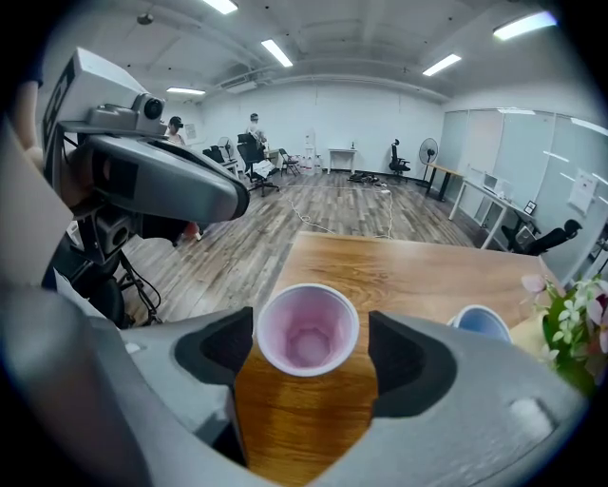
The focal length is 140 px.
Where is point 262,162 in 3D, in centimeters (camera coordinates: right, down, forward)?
(-93.8, -164.6, 273.8)

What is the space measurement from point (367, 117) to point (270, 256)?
473.4cm

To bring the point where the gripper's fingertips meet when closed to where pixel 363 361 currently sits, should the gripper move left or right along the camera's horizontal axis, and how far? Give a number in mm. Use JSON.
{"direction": "right", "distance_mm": 70}

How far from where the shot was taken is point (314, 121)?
12.057 ft

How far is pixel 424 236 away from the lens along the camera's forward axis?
5.232 ft

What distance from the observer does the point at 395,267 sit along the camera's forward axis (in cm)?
23.7

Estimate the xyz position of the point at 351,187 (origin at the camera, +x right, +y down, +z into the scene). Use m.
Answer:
(1.009, -1.186, 3.064)

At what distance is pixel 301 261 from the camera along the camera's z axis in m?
0.262

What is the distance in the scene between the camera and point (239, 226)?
186.0 centimetres

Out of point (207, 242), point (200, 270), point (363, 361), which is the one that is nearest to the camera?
point (363, 361)

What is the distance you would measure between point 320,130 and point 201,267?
15.417ft

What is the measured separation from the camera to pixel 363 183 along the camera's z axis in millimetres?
3424

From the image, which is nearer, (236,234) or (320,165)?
(236,234)

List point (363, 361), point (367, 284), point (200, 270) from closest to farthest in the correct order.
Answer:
point (363, 361)
point (367, 284)
point (200, 270)

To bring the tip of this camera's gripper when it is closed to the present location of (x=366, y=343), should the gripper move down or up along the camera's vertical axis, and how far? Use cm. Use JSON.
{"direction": "down", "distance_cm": 7.1}

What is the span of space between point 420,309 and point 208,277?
150.2 centimetres

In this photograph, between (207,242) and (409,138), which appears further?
(409,138)

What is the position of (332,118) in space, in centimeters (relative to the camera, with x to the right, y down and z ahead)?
(77.0, -366.2, 352.4)

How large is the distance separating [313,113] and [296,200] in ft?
10.901

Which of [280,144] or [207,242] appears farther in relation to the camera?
[280,144]

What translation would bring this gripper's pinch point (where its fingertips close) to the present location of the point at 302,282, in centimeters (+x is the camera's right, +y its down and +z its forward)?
(-0.1, 1.5, 11.7)

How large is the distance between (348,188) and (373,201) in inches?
29.83

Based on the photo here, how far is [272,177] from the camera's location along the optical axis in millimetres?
4004

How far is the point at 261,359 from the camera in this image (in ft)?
0.449

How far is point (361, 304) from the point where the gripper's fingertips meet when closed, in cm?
12.3

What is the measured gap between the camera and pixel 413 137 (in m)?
3.197

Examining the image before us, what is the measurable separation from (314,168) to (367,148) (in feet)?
5.751
